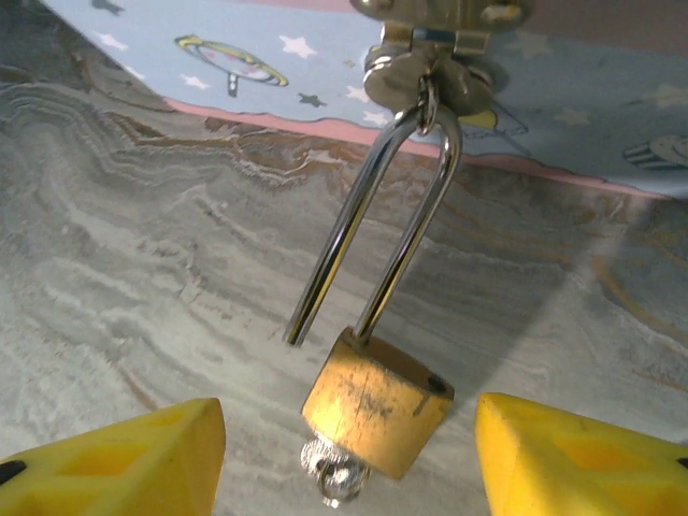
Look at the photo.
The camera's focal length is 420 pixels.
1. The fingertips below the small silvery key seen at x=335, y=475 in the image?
No
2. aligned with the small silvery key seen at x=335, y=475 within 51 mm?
Yes
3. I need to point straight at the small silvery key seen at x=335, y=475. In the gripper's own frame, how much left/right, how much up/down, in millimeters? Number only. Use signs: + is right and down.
(-4, 29)
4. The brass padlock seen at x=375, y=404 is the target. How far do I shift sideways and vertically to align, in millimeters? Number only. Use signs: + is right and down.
(6, -2)
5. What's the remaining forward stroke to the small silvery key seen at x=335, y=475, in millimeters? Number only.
7
